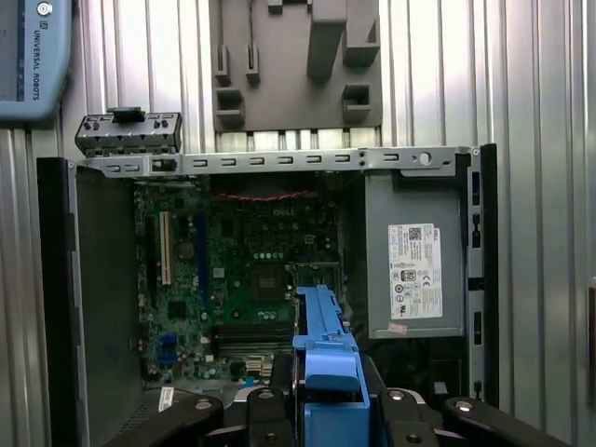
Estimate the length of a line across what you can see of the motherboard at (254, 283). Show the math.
Physical size: about 24.2 cm
Edges: (138, 283), (340, 283)
Apparent size = 340 - 138 = 202 px
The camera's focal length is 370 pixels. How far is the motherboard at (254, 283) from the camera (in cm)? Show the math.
Depth = focal length * physical size / apparent size = 370 * 24.2 / 202 = 44.3 cm
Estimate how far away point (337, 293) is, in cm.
42.6
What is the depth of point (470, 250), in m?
0.291
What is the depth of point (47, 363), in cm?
28.8
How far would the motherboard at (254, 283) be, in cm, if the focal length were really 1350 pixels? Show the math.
Depth = focal length * physical size / apparent size = 1350 * 24.2 / 202 = 161.7 cm
